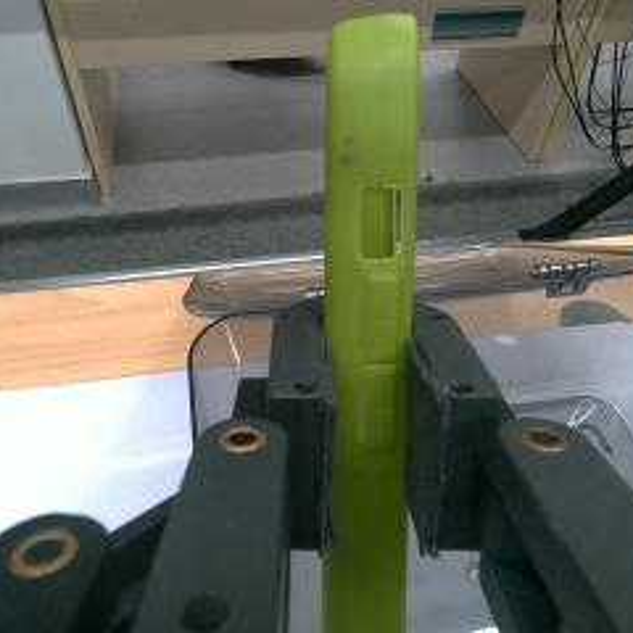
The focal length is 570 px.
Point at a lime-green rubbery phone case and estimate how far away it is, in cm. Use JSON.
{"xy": [373, 48], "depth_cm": 8.6}
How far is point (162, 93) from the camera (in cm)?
183.6
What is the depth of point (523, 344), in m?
0.348
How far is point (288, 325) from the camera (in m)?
0.103
